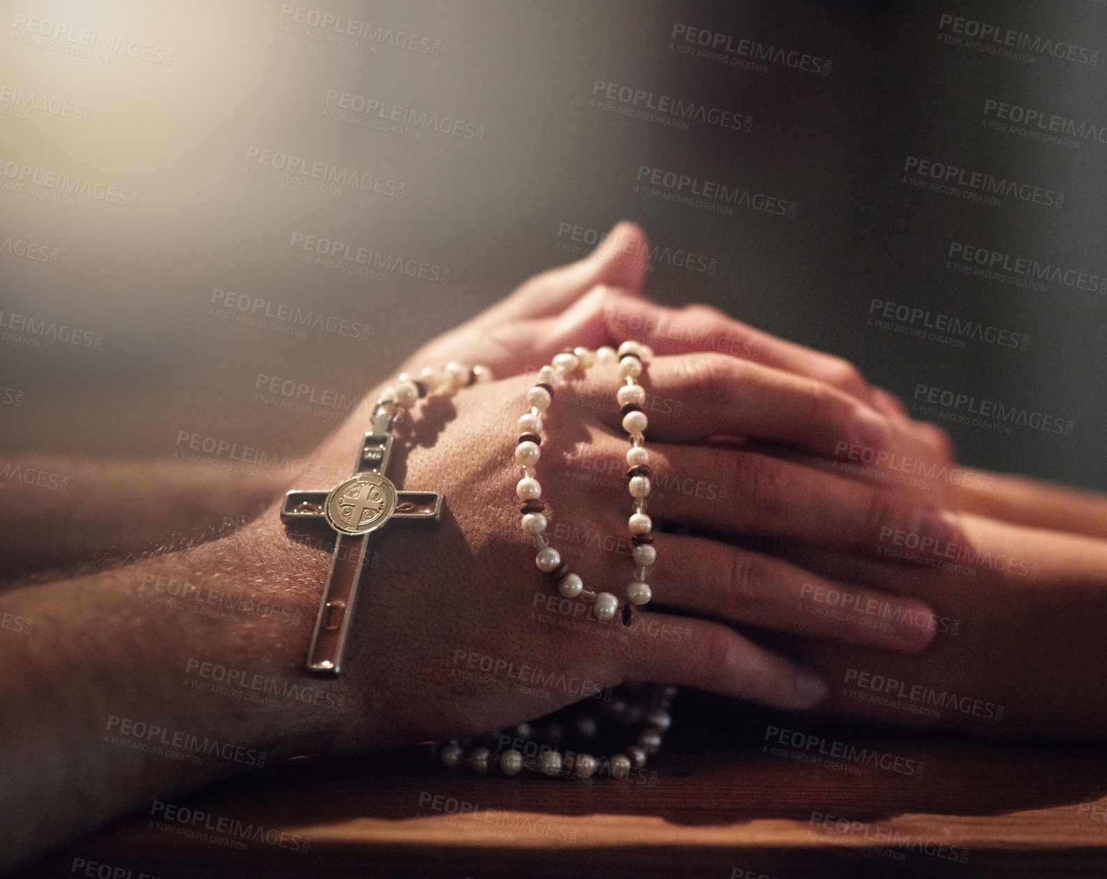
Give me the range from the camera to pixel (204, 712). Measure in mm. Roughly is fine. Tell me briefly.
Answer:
Roughly 166 millimeters.
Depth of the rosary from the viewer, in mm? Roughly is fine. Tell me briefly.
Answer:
Roughly 187 millimeters.
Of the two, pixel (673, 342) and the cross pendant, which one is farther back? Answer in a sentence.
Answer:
Pixel (673, 342) is more distant.
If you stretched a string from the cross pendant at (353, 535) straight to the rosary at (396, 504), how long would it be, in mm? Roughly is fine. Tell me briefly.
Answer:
Around 11 millimeters, point to point.
